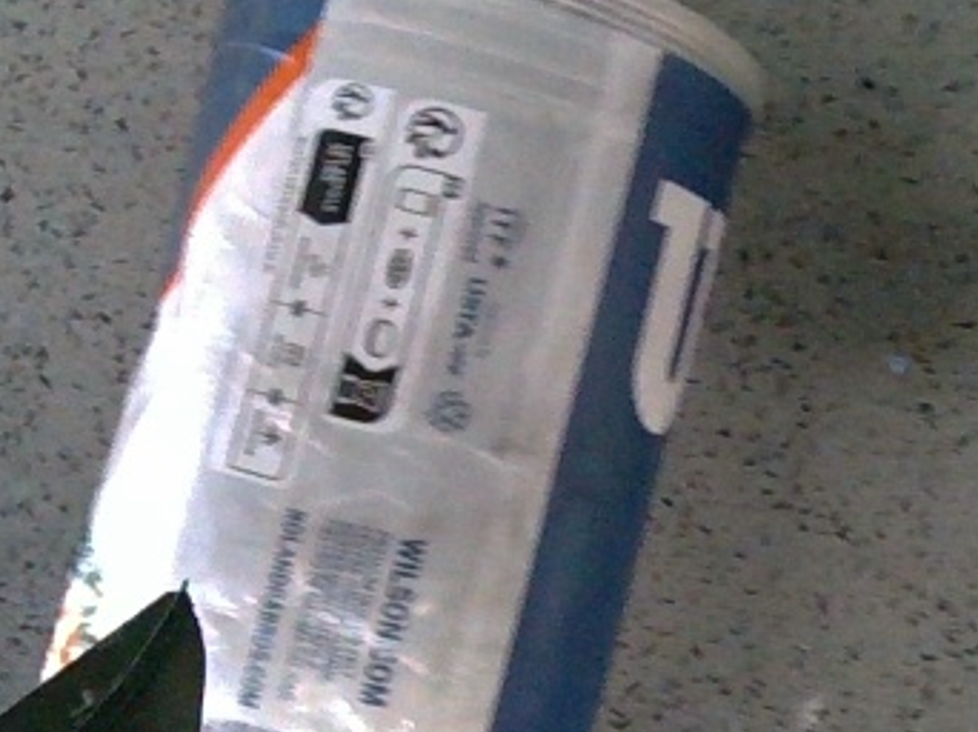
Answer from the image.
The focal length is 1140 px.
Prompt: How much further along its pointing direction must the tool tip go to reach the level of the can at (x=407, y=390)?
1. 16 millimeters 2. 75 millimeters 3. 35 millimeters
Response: 3. 35 millimeters

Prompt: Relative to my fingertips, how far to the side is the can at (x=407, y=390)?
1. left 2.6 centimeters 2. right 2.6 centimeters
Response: 1. left 2.6 centimeters

